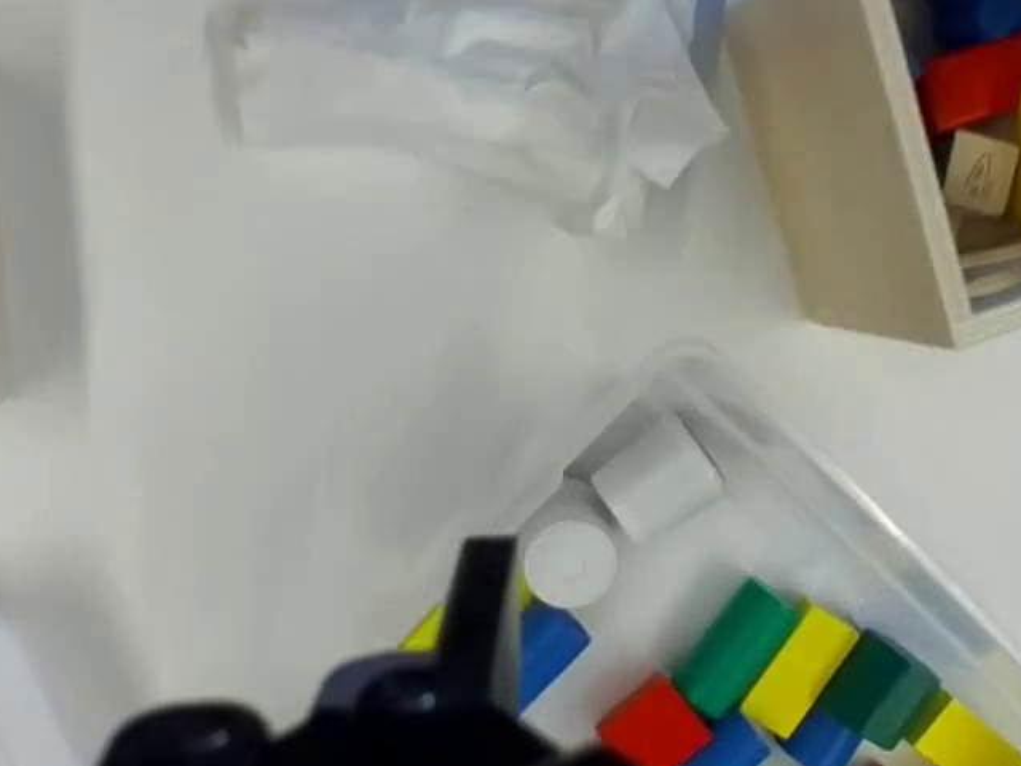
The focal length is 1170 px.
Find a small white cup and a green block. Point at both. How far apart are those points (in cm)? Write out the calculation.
Small white cup: at (661, 479), depth ≈ 48.5 cm
Green block: at (747, 634), depth ≈ 52.1 cm
Difference in the image plane ≈ 8.0 cm
Depth difference = 52.1 - 48.5 = 3.6 cm
Straight-line distance = √(difference in the image plane² + depth difference²) = √(8.0² + 3.6²) = 8.8 cm
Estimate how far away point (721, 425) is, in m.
0.53
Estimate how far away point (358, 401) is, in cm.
50.2
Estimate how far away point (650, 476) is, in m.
0.48
